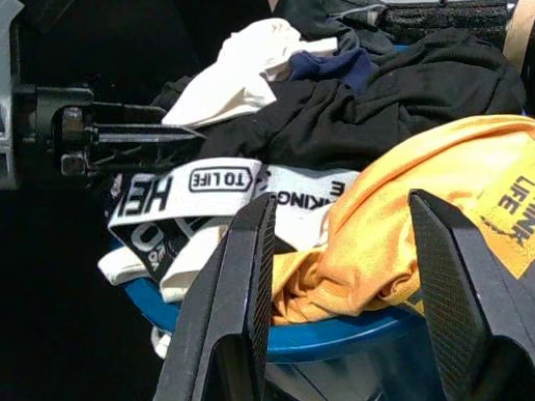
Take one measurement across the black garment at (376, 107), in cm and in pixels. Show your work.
Physical span: about 20.8 cm
Endpoints: (217, 156), (510, 67)
Span in pixels = sqrt((510 - 217)^2 + (156 - 67)^2) = 306 px
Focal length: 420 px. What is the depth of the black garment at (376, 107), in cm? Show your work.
Distance = focal length * physical span / span in pixels = 420 * 20.8 / 306 = 28.5 cm
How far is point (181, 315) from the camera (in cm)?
7.4
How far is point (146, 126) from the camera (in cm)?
25.0
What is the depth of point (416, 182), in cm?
20.5
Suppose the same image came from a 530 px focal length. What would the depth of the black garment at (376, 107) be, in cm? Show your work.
Distance = focal length * physical span / span in pixels = 530 * 20.8 / 306 = 36.0 cm
